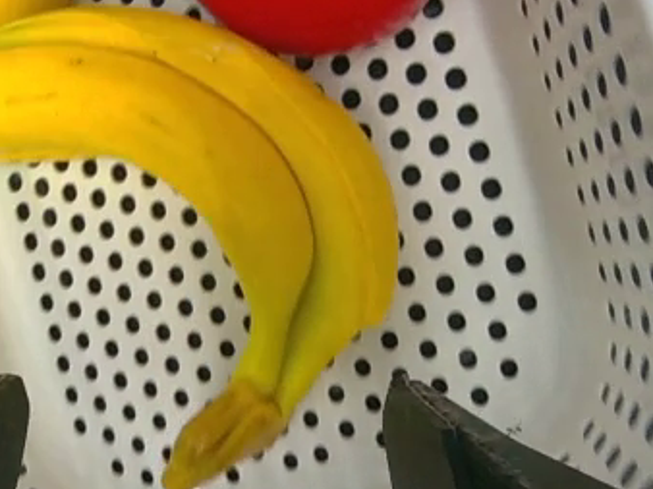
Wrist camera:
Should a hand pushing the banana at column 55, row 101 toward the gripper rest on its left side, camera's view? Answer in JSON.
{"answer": "yes"}

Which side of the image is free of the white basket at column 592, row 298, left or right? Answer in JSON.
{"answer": "left"}

